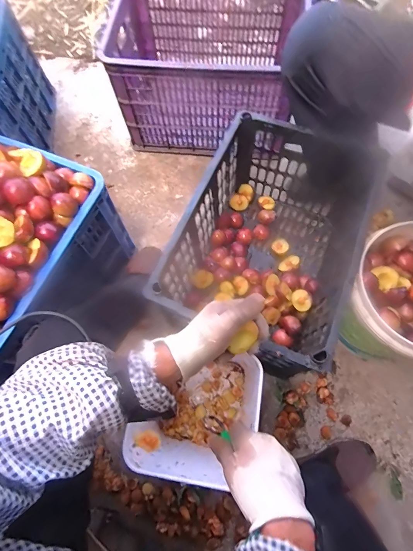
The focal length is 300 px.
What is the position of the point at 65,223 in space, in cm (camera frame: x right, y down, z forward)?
(-27.4, -10.1, 58.3)

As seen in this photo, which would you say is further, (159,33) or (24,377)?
(159,33)

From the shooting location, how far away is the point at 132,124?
3.079 feet

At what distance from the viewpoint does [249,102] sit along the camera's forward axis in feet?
2.69

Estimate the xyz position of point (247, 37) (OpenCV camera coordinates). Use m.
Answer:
(0.133, -0.773, 0.977)

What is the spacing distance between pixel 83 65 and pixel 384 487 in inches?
67.46

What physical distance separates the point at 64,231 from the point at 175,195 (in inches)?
18.84

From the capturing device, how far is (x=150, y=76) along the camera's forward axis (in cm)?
78.4

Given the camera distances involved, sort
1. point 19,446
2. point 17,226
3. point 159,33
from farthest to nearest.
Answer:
point 159,33, point 17,226, point 19,446

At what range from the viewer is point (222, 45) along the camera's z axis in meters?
1.01

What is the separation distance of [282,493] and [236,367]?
0.43 m

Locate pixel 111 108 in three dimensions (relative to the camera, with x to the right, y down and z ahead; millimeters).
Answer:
(-344, -603, 1090)

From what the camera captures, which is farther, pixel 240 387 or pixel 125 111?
pixel 125 111

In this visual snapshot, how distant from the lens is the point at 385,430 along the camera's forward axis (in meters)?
0.72

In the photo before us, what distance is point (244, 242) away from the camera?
85.7cm

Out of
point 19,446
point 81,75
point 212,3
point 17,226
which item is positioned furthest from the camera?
point 81,75

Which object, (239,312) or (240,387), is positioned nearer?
(239,312)

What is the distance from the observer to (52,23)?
1289 mm

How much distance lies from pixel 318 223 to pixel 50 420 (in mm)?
812

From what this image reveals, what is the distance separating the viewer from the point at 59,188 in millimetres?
583

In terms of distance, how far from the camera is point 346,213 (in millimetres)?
856

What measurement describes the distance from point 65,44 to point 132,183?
838mm

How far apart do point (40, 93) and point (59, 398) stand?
1124mm
